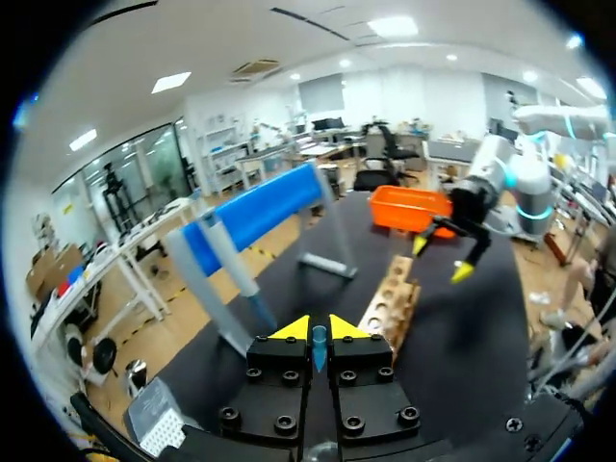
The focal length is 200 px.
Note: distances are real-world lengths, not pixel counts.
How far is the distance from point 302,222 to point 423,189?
2865 mm

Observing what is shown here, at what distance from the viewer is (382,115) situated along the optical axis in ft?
14.049

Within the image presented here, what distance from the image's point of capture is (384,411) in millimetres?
47

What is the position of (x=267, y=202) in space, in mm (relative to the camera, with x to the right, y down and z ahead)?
(-78, -58, 299)

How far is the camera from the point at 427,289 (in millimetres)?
406

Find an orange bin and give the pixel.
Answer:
(409, 206)

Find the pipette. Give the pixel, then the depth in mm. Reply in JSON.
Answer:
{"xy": [233, 265], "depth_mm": 227}

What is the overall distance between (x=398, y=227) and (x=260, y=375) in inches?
23.86

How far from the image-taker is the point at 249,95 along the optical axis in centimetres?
401.6

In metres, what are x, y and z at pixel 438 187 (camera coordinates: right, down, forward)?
(1.486, -0.670, 2.166)

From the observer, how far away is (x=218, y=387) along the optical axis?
275 millimetres

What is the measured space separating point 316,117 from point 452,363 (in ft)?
21.000

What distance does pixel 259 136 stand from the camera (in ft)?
8.515

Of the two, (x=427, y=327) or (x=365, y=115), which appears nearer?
(x=427, y=327)

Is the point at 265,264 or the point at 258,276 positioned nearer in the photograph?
the point at 258,276

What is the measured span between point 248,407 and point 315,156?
2.141 m

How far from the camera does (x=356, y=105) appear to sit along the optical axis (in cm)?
449.7

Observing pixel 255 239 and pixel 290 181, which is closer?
pixel 255 239

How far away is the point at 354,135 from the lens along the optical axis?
4773 mm
